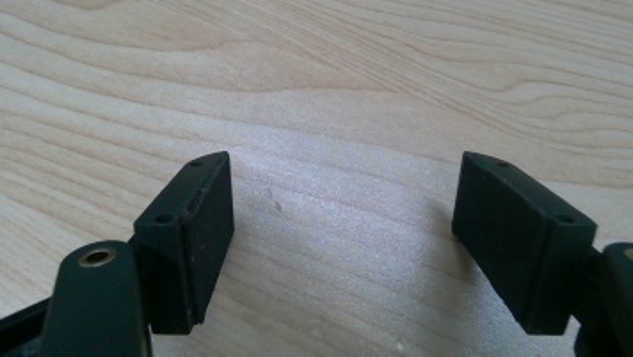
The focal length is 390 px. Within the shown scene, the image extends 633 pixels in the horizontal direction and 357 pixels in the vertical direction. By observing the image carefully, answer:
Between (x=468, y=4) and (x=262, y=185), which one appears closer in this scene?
(x=262, y=185)

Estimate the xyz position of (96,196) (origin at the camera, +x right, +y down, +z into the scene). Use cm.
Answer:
(-6.4, 0.5, 11.1)

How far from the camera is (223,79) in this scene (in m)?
0.13

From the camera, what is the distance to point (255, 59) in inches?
5.29

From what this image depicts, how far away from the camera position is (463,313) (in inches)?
3.84

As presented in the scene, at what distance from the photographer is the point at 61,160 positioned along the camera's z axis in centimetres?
11.6

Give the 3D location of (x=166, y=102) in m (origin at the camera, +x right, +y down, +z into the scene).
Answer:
(-0.050, -0.025, 0.126)

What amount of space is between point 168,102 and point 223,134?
0.076ft

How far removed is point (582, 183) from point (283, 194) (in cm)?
8.7

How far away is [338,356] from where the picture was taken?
93 mm

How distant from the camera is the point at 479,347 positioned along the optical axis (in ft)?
0.31

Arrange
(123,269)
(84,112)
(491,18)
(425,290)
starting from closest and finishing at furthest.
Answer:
(123,269), (425,290), (84,112), (491,18)

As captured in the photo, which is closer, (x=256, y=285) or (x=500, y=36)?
(x=256, y=285)

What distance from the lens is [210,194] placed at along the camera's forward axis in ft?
0.25

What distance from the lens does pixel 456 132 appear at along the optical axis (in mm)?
121

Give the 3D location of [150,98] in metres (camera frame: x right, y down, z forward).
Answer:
(-0.055, -0.027, 0.126)

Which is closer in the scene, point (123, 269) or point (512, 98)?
point (123, 269)

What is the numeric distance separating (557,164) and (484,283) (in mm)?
45

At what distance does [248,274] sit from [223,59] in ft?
0.25

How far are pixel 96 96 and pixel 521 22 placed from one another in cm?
15.5

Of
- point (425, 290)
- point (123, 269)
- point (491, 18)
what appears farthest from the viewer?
point (491, 18)

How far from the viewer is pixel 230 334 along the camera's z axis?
0.10 metres

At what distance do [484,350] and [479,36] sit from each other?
106 mm
